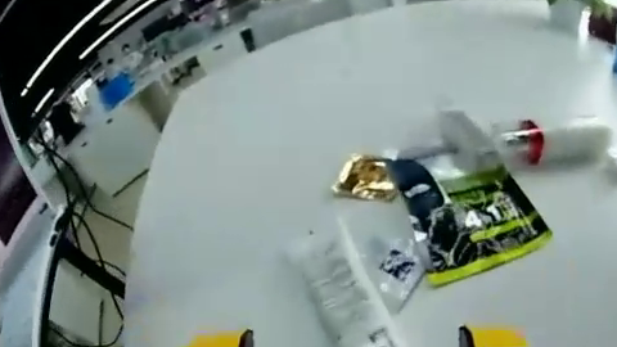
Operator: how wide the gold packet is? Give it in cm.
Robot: 5.6 centimeters
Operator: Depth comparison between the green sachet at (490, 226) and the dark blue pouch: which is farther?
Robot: the dark blue pouch
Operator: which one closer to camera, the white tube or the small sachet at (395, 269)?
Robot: the white tube
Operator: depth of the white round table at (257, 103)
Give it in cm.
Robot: 47.1 centimeters
